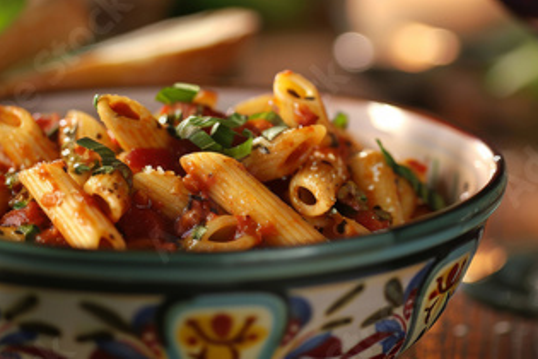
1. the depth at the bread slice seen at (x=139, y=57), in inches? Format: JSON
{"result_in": 24.9}
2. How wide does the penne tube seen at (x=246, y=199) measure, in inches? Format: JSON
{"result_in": 0.4}
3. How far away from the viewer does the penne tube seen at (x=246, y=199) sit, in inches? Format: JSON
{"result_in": 15.3}
